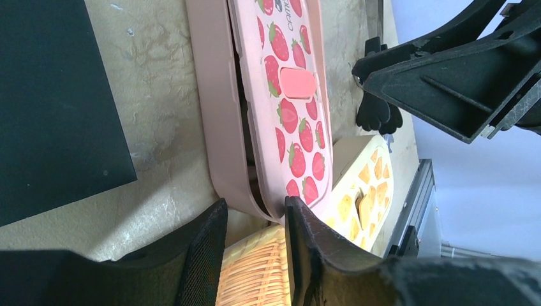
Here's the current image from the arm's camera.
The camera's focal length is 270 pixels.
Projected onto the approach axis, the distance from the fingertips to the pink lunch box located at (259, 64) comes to 5 cm.
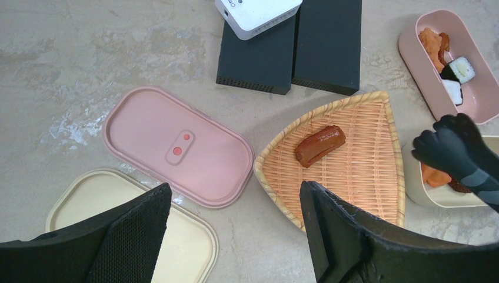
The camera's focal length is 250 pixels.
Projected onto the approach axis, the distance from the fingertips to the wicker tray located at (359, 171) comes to 13 cm.
